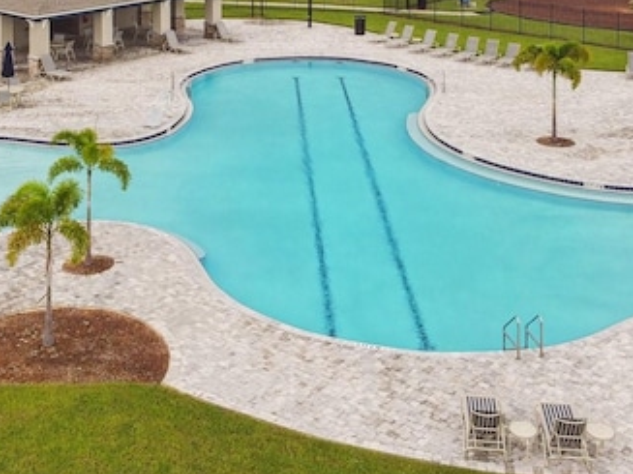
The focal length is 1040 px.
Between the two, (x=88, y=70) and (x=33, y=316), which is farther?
(x=88, y=70)

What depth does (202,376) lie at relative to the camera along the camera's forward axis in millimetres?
16202

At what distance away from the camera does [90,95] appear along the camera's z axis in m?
34.4

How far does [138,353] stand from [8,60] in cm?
2117

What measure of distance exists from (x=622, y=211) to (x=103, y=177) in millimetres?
13318

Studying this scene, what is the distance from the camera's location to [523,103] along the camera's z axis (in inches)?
1327

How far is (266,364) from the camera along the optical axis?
54.6 feet

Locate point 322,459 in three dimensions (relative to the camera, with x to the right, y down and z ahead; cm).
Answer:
(7, 291, 1391)

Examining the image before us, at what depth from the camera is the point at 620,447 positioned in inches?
567

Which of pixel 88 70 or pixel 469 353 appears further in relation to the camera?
pixel 88 70

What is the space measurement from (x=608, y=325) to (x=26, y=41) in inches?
1075

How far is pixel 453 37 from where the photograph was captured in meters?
41.9

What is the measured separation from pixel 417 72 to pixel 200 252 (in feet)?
58.5

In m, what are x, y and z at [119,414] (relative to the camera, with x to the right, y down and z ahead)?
(-2.82, 2.53, 15.00)

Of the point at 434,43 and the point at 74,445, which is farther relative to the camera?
the point at 434,43

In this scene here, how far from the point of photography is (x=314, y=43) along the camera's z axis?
141ft

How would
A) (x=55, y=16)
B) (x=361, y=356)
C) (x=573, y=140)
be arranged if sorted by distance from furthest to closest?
(x=55, y=16) > (x=573, y=140) > (x=361, y=356)

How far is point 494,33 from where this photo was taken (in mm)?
45191

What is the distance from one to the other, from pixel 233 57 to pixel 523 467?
28.8 m

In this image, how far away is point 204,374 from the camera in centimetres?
1626

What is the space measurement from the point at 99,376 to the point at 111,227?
7.13 meters

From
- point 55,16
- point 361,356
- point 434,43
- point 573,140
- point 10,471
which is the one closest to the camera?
point 10,471

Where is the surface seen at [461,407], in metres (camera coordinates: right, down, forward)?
(2.09, 2.45, 15.36)
